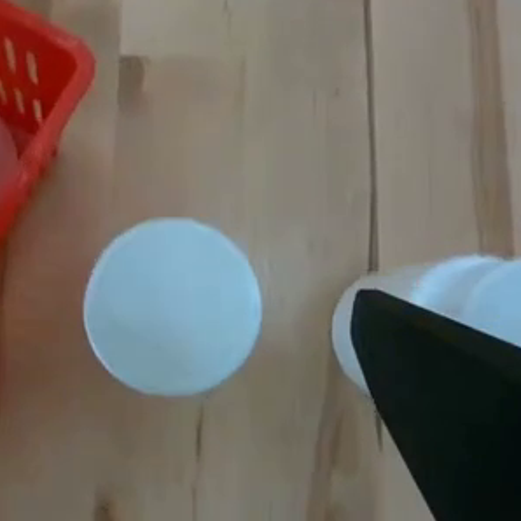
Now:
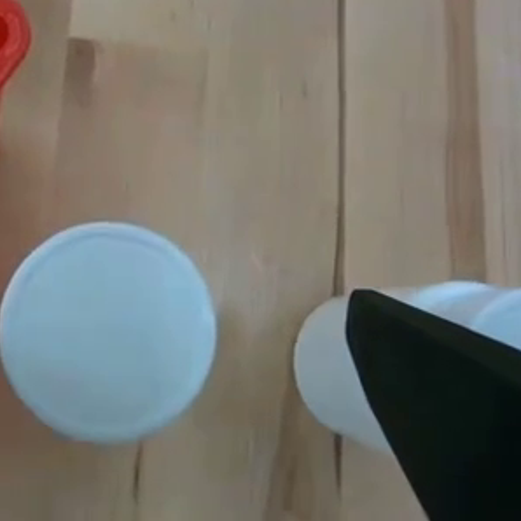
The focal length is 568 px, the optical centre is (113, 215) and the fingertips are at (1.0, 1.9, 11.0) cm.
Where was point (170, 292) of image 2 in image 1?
[222, 276]
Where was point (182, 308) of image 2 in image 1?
[232, 289]
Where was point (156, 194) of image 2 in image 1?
[204, 190]
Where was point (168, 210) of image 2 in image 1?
[216, 204]
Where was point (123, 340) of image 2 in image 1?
[184, 315]
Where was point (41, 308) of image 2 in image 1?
[118, 295]
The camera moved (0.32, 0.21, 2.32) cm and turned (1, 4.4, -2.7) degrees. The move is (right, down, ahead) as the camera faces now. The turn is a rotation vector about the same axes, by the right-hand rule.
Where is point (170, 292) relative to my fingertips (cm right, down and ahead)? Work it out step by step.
Match in image 1: (222, 276)
Lens distortion: small
Without the rotation = (222, 276) rotated by (-1, -4.4, 2.7) degrees = (174, 289)
Parallax in x = 174 - 170 = 4 px, too small to triangulate
Depth by eye ≈ 9.3 cm
Right of the camera = (x - centre x) * depth / focal length = (170 - 113) * 9.3 / 568 = 0.9 cm
Down from the camera = (y - centre y) * depth / focal length = (292 - 215) * 9.3 / 568 = 1.3 cm
Offset = (right, down, depth) - fingertips = (0.9, 1.3, 9.3) - (1.0, 1.9, 11.0) = (-0.1, -0.6, -1.7) cm
Between the fingers? maybe
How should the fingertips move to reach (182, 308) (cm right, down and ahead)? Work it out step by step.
Match in image 1: (232, 289)
Lens distortion: small
Without the rotation = (232, 289) rotated by (-1, -4.4, 2.7) degrees = (184, 303)
Parallax in y = 303 - 308 = -5 px, too small to triangulate
Depth by eye ≈ 9.2 cm
Right of the camera = (x - centre x) * depth / focal length = (182 - 113) * 9.2 / 568 = 1.1 cm
Down from the camera = (y - centre y) * depth / focal length = (308 - 215) * 9.2 / 568 = 1.5 cm
Offset = (right, down, depth) - fingertips = (1.1, 1.5, 9.2) - (1.0, 1.9, 11.0) = (0.1, -0.4, -1.8) cm
Between the fingers? yes
